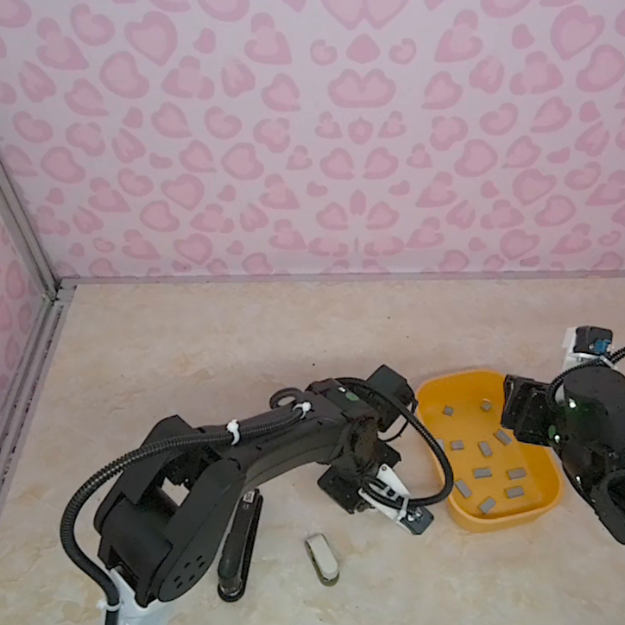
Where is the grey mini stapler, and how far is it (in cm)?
(322, 553), 86.0 cm
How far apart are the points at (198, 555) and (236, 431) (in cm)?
10.6
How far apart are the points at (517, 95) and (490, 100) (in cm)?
4.1
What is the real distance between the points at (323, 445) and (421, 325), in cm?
55.3
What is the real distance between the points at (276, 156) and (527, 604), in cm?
77.1
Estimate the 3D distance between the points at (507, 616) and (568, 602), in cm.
8.6
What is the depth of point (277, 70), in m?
0.959
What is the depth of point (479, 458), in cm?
99.1
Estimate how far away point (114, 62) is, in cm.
94.9
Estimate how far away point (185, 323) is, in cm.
118.4
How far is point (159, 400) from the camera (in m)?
1.069
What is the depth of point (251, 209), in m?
1.150
